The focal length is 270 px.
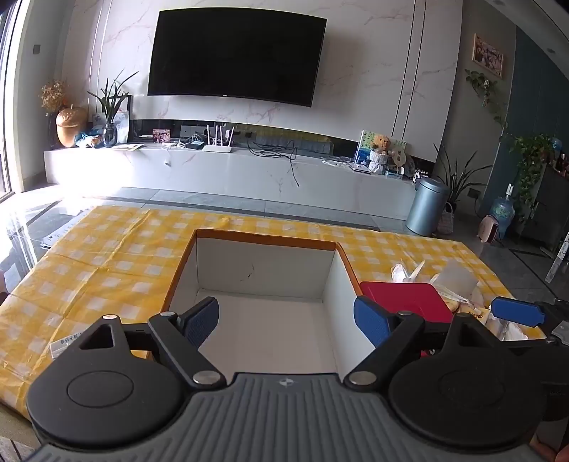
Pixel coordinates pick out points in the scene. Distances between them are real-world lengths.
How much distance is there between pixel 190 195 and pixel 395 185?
143.0cm

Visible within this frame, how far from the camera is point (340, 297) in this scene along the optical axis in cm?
34.2

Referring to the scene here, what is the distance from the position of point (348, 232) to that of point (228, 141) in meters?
1.382

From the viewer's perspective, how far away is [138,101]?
1.596 m

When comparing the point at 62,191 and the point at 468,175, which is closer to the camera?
the point at 62,191

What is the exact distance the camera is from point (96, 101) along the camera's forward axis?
151.0 centimetres

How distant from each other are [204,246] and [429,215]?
5.632 ft

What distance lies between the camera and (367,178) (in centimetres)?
174.5

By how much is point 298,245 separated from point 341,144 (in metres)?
1.704

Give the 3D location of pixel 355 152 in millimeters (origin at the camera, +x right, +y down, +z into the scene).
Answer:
(529, -645, 1921)

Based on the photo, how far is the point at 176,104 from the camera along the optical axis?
1640mm

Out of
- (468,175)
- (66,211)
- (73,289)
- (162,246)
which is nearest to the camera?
(73,289)

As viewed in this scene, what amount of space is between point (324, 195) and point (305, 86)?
754 millimetres

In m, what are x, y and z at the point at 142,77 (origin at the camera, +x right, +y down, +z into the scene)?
(-1.062, -1.185, 1.495)

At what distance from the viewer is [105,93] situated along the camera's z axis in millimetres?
1380

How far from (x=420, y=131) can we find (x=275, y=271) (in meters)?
1.991

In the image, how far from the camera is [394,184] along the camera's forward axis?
70.04 inches

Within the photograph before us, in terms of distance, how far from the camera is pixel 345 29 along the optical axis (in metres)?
1.413

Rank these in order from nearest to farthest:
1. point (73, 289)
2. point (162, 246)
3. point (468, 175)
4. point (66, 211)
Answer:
point (73, 289) < point (162, 246) < point (66, 211) < point (468, 175)

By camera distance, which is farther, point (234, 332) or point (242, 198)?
point (242, 198)

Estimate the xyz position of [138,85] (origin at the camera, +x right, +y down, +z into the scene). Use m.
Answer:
(-1.104, -1.138, 1.523)

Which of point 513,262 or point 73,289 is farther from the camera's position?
point 513,262

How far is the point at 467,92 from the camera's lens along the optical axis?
1.628 meters
